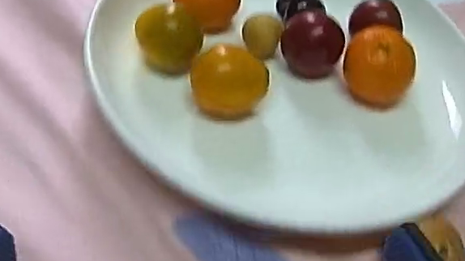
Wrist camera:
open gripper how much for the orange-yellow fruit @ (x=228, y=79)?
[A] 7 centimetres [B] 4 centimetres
[B]

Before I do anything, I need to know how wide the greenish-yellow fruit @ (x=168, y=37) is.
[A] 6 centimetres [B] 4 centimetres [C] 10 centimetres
[B]

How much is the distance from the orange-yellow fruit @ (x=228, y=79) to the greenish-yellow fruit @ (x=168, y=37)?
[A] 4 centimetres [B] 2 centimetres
[A]

